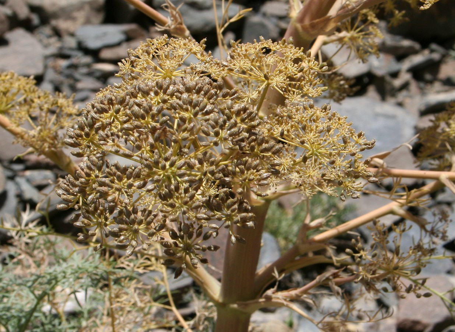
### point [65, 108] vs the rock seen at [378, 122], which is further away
rock seen at [378, 122]

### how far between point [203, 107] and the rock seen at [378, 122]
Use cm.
90.8

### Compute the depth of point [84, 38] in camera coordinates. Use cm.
161.2

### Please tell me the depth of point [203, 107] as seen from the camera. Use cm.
59.0

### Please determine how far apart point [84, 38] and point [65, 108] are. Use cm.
98.3

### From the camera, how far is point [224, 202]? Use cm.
59.1

